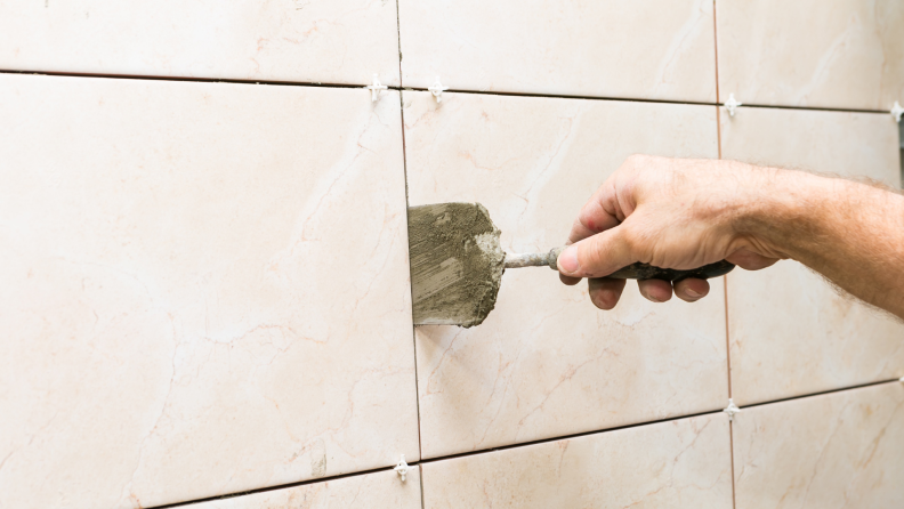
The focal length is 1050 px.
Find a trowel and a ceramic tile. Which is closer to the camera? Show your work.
Trowel: at (482, 263), depth: about 69.3 cm
Ceramic tile: at (533, 308), depth: about 80.4 cm
Compare the depths: 69.3 < 80.4
Answer: trowel
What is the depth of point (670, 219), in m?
0.648
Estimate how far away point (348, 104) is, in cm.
74.6
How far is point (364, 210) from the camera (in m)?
0.750
